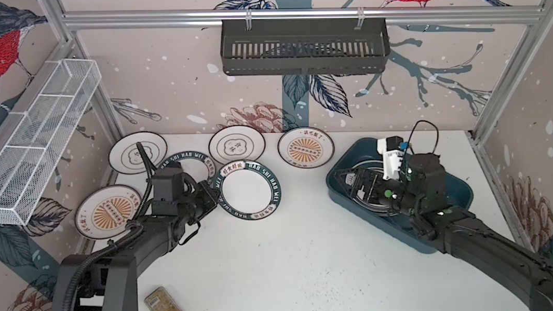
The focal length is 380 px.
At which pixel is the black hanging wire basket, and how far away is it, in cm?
(247, 47), 95.3 cm
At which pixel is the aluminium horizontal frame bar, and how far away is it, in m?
(68, 16), 0.935 m
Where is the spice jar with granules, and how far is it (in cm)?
(162, 303), 83.3 cm
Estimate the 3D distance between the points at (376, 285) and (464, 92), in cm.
65.9
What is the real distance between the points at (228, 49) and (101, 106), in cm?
46.6
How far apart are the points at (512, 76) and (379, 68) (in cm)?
43.5
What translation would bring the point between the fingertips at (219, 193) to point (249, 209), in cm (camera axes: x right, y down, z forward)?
7.5, 4.2, 1.2
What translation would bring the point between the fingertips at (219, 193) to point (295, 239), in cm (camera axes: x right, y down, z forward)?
19.2, 12.2, 4.0
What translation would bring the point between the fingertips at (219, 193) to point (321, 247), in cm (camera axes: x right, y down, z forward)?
25.9, 14.2, 2.2
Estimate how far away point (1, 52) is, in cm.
77.7
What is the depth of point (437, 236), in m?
0.640
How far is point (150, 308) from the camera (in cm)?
83.3
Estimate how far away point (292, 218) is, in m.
1.022
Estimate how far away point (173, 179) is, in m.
0.737
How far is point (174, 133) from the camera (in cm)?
125.7
